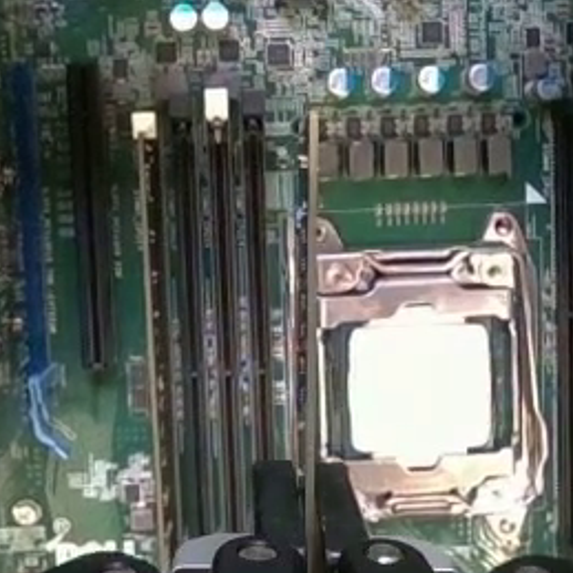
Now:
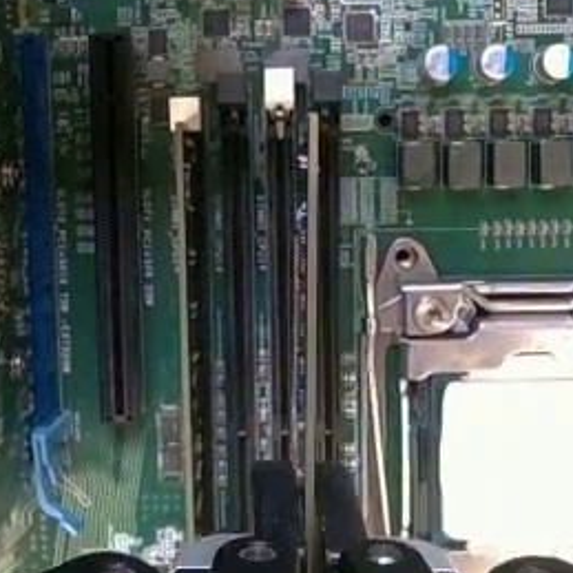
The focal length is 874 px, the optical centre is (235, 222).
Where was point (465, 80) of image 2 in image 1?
[361, 94]
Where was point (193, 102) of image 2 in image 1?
[150, 116]
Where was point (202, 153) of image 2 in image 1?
[158, 156]
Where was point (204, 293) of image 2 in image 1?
[162, 265]
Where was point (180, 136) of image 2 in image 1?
[141, 142]
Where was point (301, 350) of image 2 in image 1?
[239, 308]
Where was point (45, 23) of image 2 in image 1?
[29, 54]
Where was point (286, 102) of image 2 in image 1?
[222, 115]
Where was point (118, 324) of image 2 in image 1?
[94, 292]
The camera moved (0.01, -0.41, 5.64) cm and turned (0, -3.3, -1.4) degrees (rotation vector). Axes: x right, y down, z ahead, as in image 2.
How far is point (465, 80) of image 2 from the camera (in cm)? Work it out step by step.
Match in image 1: (361, 94)
Lens distortion: small
Corrected for the turn = (361, 94) rotated by (0, 3.3, 1.4) degrees = (416, 96)
Shift in x = 416 - 465 = -49 px
Pixels from centre = 416 - 235 = 181 px
Depth = (focal length · move right - pixels from centre · move ahead) / shift = (874 · 0.01 - 181 · 5.64) / (-49) = (8.74 - 1020.84) / (-49) = -1012.1 / (-49) = 20.7 cm
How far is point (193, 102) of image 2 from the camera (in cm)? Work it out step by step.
Match in image 1: (150, 116)
Lens distortion: small
Corrected for the turn = (150, 116) rotated by (0, 3.3, 1.4) degrees = (203, 115)
Shift in y = 115 - 102 = 13 px
Pixels from centre = 115 - 222 = -107 px
Depth = (focal length · move down - pixels from centre · move ahead) / shift = (874 · (-0.41) - (-107) · 5.64) / 13 = (-358.34 - (-603.48)) / 13 = 245.14 / 13 = 18.9 cm
